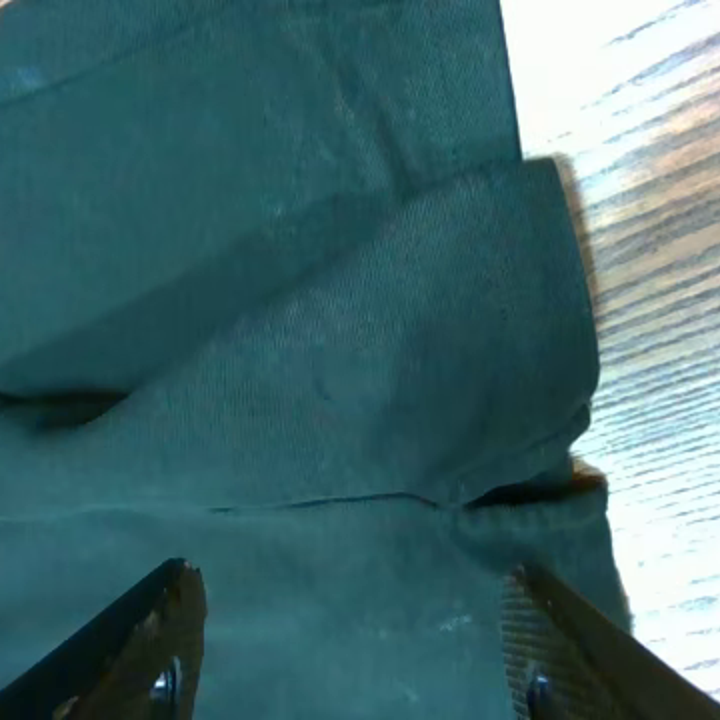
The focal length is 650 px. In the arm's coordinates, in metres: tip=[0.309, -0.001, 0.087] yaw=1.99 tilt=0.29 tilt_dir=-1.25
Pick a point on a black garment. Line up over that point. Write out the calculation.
Black garment: at (217, 361)
Spot straight below the gripper: (449, 359)
Error right in the picture ≈ -0.070 m
Error up in the picture ≈ -0.009 m
Picture right, in the arm's axes = (cos(yaw), sin(yaw)) = (cos(1.99), sin(1.99)) = (-0.407, 0.913)
Picture up, in the arm's axes = (-sin(yaw), cos(yaw)) = (-0.913, -0.407)
Move = error right * picture right + error up * picture up = -0.070 * (-0.407, 0.913) + (-0.009) * (-0.913, -0.407) = (0.037, -0.060) m
New position = tip + move = (0.309, -0.001) + (0.037, -0.060) = (0.346, -0.061) m
Length of the move = sqrt(0.037^2 + (-0.060)^2) = 0.070 m
Lined up before the move (within 0.02 m)? 0.070 >= 0.02, so no
